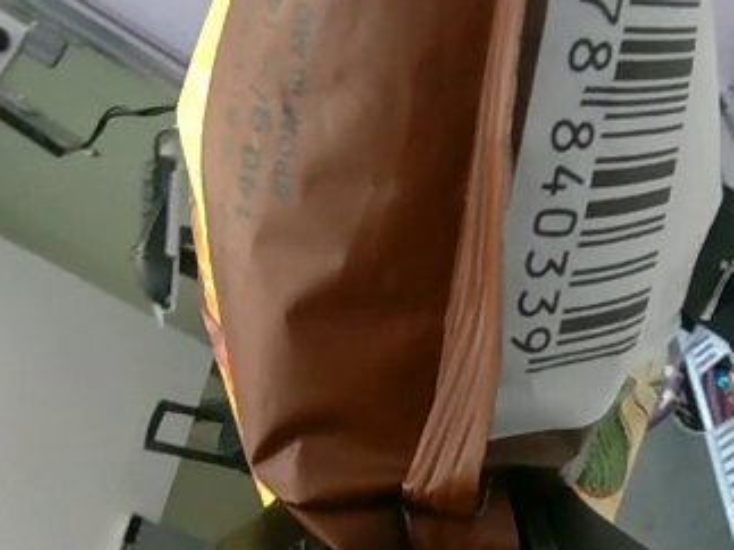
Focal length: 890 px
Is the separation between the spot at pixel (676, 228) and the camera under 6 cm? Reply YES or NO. NO
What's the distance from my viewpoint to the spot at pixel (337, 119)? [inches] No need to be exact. 4 in
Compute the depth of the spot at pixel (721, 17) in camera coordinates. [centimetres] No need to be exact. 78 cm
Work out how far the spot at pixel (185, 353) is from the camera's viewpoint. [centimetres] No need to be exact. 293 cm
